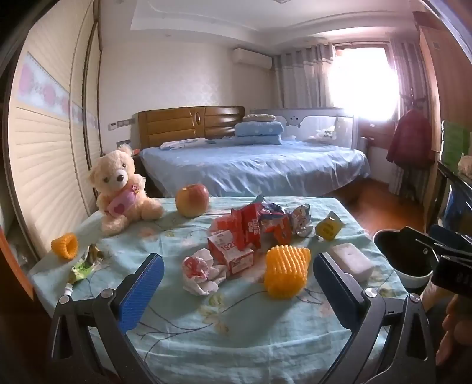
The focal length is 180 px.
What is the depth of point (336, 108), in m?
1.658
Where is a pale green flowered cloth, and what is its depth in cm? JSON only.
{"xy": [206, 333], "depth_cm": 18.2}
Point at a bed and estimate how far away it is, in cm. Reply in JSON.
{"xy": [253, 165], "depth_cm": 77.7}
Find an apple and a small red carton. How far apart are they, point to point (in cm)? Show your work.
Apple: at (192, 199), depth ≈ 44.7 cm
Small red carton: at (231, 251), depth ≈ 30.0 cm
Offset in the image plane ≈ 13.9 cm
Depth offset = 44.7 - 30.0 = 14.7 cm
Total distance = √(offset in the image plane² + depth offset²) = √(13.9² + 14.7²) = 20.2 cm
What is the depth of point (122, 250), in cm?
33.4
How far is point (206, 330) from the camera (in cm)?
18.8
